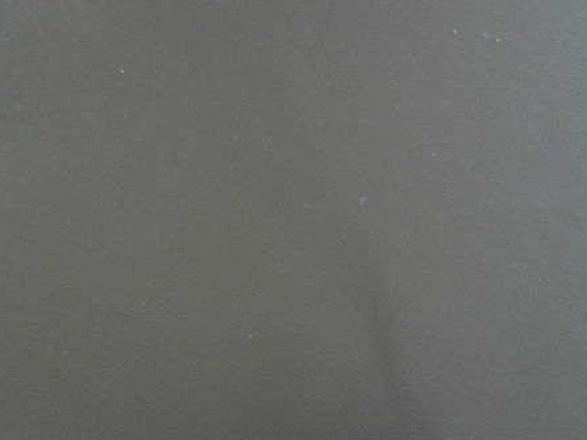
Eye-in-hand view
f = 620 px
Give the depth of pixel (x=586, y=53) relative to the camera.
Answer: Seen from the camera, pixel (x=586, y=53) lies at a depth of 0.182 m.
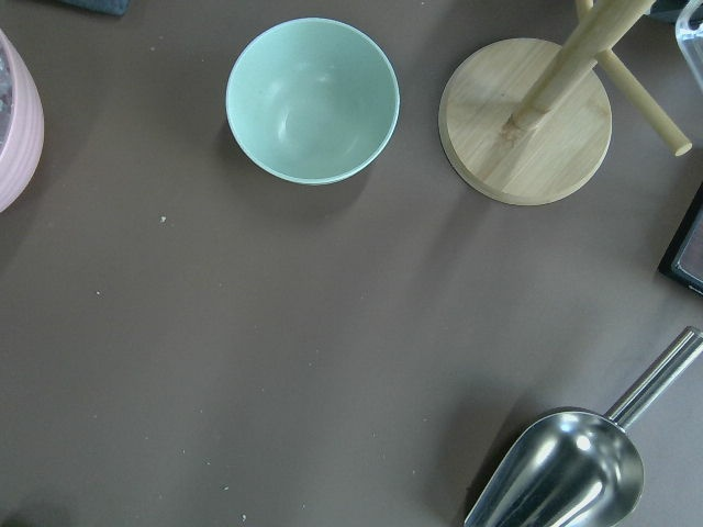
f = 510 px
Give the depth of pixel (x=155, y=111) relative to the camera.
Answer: Seen from the camera, pixel (x=155, y=111) lies at a depth of 0.450 m.
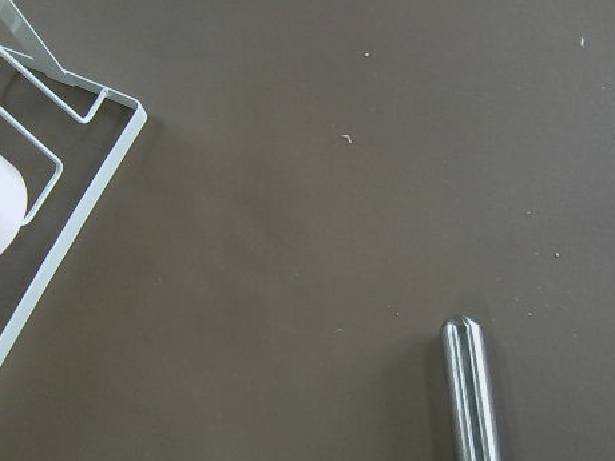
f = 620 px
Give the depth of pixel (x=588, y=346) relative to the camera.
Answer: Seen from the camera, pixel (x=588, y=346) lies at a depth of 0.345 m.
